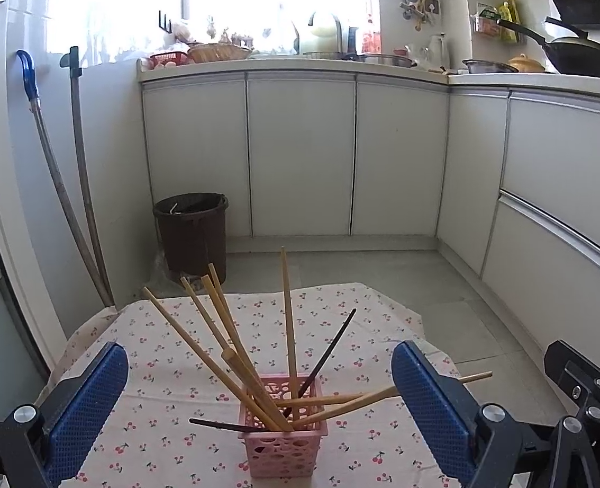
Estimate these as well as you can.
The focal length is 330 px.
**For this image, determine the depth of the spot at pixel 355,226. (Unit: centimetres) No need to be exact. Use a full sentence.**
The camera is separated from the spot at pixel 355,226 by 133 cm.

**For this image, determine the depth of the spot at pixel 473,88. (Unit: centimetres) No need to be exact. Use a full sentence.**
The camera is separated from the spot at pixel 473,88 by 95 cm.

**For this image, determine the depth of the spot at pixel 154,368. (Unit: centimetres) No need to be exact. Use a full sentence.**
The camera is separated from the spot at pixel 154,368 by 42 cm.

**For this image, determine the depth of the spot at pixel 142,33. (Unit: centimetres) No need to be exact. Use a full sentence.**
The camera is separated from the spot at pixel 142,33 by 97 cm.

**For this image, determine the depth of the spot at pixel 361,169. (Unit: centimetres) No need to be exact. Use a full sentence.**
The camera is separated from the spot at pixel 361,169 by 123 cm.

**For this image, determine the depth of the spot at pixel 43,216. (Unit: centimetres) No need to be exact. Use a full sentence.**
The camera is separated from the spot at pixel 43,216 by 52 cm.

